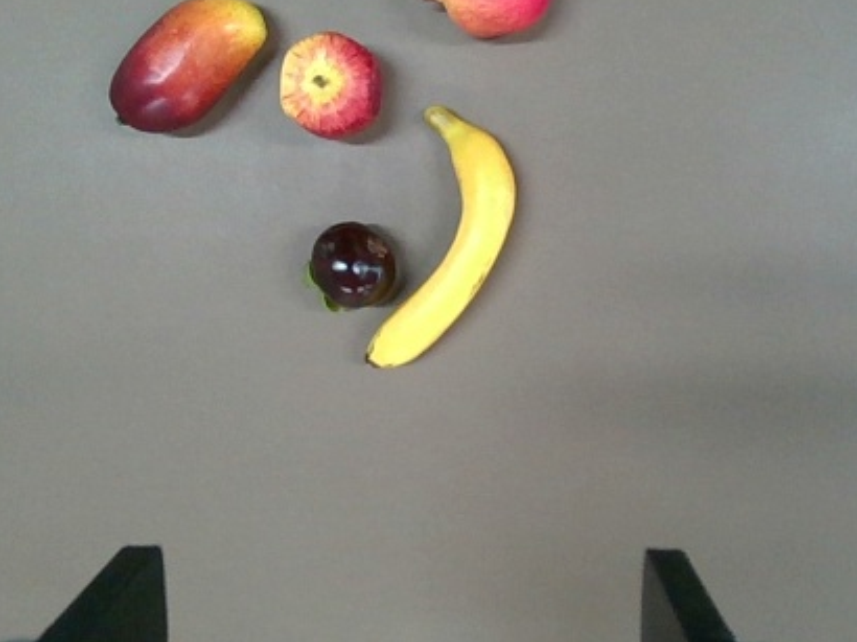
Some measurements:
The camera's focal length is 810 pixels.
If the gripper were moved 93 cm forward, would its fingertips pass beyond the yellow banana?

yes

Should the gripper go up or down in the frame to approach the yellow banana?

up

